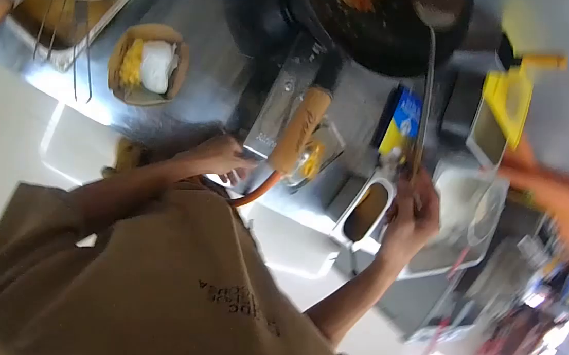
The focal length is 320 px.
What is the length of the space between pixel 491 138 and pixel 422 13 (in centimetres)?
75.8

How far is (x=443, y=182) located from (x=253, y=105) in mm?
661

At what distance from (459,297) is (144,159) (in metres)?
1.468

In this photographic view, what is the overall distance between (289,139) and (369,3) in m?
0.334

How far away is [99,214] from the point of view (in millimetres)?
381

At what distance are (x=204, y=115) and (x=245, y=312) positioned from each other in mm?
441

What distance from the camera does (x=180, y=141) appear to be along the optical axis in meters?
0.609

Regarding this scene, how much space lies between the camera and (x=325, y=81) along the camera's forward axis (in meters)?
0.441

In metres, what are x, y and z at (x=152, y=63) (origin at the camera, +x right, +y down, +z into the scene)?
(-0.213, -0.183, 0.453)

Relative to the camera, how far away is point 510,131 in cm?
82.6

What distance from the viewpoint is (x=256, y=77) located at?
63.7cm

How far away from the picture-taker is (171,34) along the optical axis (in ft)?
1.473

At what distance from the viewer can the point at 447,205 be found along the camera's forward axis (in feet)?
3.301

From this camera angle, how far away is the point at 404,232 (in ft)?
1.323

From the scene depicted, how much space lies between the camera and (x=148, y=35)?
17.36 inches

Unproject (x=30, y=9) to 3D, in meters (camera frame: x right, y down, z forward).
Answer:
(-0.404, -0.259, 0.325)

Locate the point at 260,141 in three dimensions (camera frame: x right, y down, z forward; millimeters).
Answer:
(-43, -66, 569)
